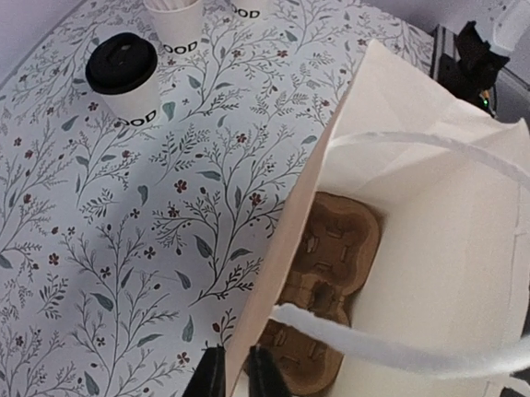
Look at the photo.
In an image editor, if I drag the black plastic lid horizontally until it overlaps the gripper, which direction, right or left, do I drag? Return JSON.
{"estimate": "right"}
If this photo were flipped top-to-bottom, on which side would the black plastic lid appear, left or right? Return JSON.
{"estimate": "left"}
